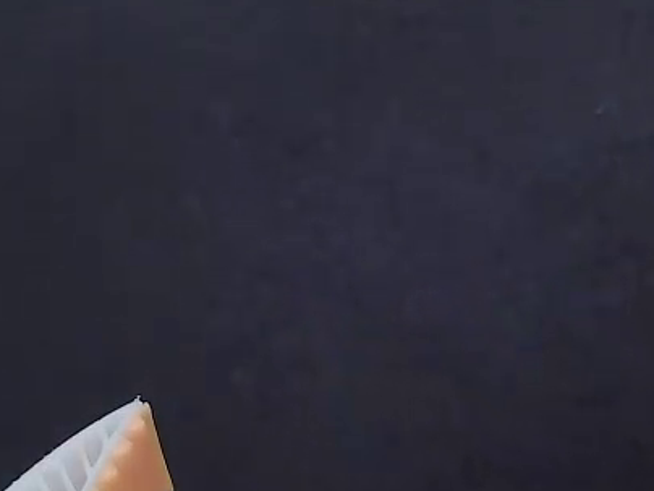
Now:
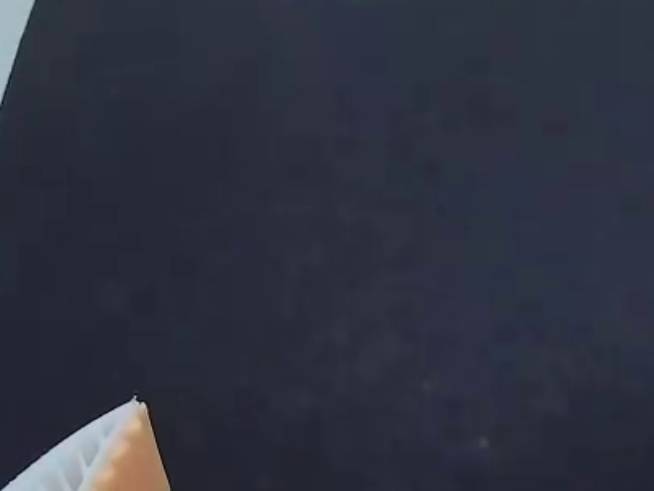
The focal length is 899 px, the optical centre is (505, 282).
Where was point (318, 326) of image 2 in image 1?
[161, 352]
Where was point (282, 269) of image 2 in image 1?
[125, 279]
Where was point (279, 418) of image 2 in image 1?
hidden
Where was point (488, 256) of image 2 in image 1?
[361, 265]
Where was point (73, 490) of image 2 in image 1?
on the gripper
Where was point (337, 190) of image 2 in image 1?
[189, 177]
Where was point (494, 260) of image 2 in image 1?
[368, 270]
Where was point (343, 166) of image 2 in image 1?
[199, 146]
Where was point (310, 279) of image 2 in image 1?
[154, 292]
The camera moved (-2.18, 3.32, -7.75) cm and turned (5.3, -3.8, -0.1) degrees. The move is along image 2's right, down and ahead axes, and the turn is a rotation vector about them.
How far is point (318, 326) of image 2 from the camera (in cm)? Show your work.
Same point in image 1: (161, 352)
Lens distortion: too large to triangulate
Estimated depth: about 37.6 cm
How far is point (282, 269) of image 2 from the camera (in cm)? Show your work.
Same point in image 1: (125, 279)
Lens distortion: too large to triangulate
Estimated depth: about 39.6 cm
